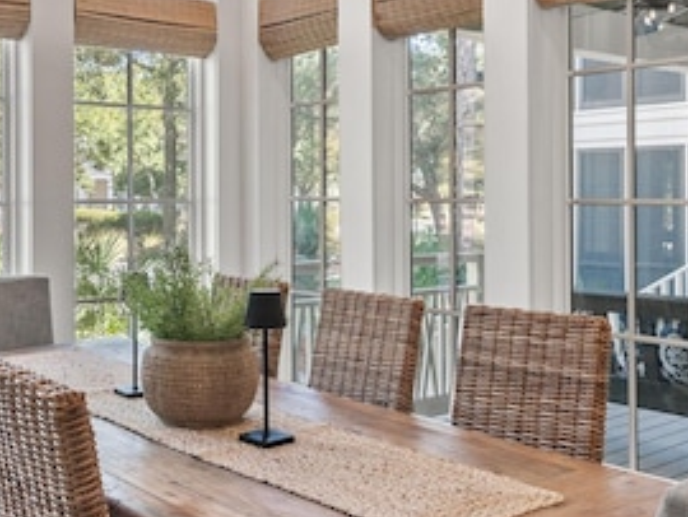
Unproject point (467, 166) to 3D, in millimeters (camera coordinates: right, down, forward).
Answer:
(497, -388, 3997)

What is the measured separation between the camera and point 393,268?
13.9ft

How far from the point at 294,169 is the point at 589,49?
1743 millimetres

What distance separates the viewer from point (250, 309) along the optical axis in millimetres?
2142

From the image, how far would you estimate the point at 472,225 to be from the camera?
3999mm

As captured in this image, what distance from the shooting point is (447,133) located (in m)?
4.07

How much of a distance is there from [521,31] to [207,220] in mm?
1971

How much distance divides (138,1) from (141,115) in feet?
1.86

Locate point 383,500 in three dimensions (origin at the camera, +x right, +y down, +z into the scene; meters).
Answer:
(0.07, 0.46, 1.86)

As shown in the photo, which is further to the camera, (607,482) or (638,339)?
(638,339)

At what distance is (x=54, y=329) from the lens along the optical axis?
408 cm

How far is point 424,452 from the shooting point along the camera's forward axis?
7.27 feet

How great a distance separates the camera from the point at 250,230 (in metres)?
4.88

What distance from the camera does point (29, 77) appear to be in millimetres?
3968

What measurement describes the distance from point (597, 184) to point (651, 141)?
265mm

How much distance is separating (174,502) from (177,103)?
10.6ft

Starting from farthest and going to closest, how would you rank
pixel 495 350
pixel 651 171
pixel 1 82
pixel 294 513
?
pixel 1 82
pixel 651 171
pixel 495 350
pixel 294 513

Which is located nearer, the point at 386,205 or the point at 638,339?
the point at 638,339

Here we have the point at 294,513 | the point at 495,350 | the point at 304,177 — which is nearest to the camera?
the point at 294,513

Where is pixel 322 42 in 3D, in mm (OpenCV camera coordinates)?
(-111, -1037, 4447)

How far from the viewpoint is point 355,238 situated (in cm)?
426

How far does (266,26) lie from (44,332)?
1979 mm
